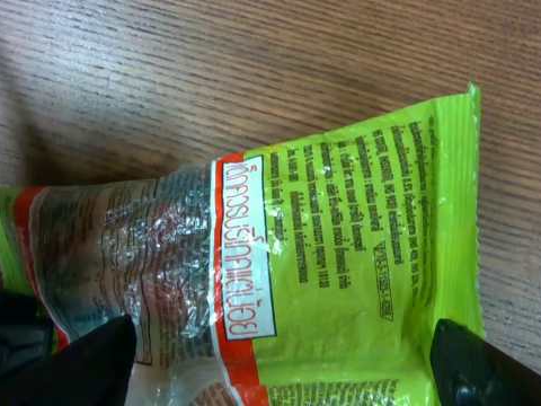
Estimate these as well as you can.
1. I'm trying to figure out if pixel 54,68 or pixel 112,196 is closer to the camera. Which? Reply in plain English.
Should be pixel 112,196.
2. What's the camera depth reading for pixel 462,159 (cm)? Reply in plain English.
Depth: 9.7 centimetres.
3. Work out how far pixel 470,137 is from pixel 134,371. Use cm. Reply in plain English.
Around 11.7 centimetres.
